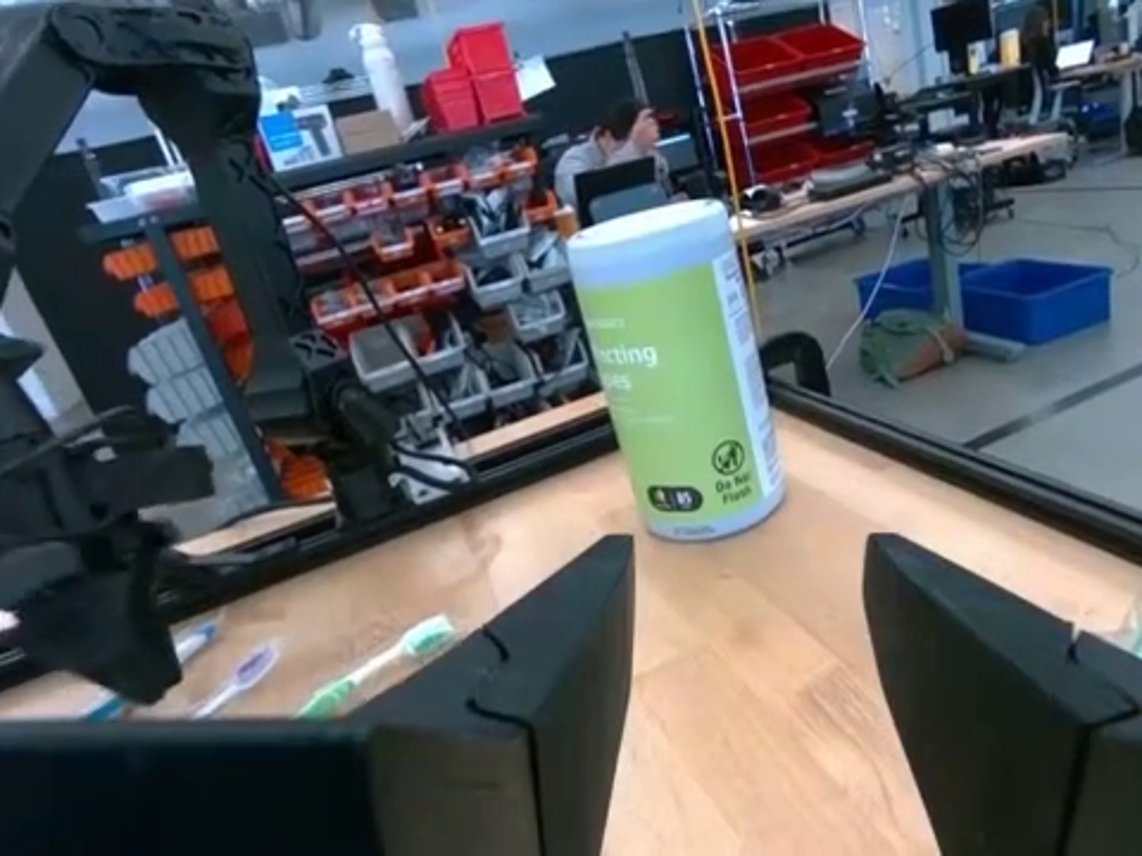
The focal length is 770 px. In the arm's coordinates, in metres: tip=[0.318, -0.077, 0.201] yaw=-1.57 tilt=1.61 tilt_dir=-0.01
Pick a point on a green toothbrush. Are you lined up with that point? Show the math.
Green toothbrush: at (346, 685)
Where the gripper would land if it went straight down: below the picture
Offset right in the picture ~ -0.257 m
Offset up in the picture ~ 0.282 m
Picture right, in the arm's axes = (cos(yaw), sin(yaw)) = (cos(-1.57), sin(-1.57)) = (0.001, -1.000)
Picture up, in the arm's axes = (-sin(yaw), cos(yaw)) = (1.000, 0.001)
Move = offset right * picture right + offset up * picture up = -0.257 * (0.001, -1.000) + 0.282 * (1.000, 0.001) = (0.282, 0.257) m
New position = tip + move = (0.318, -0.077) + (0.282, 0.257) = (0.600, 0.180) m
Distance to move = sqrt(0.282**2 + 0.257**2) = 0.382 m
Lined up (within 0.02 m)? 0.382 >= 0.02, so no
